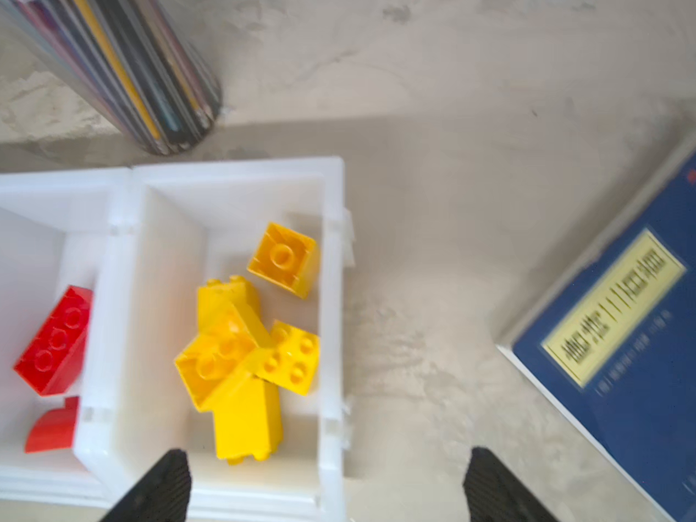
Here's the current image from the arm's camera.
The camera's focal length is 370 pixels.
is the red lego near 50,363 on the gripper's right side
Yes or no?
no
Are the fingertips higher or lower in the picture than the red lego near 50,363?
lower
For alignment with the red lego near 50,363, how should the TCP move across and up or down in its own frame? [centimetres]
left by 18.9 cm, down by 8.4 cm
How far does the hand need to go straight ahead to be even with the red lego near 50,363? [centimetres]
around 13.9 cm
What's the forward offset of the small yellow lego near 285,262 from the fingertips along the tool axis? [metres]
around 0.144 m
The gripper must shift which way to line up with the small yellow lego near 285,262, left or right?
left
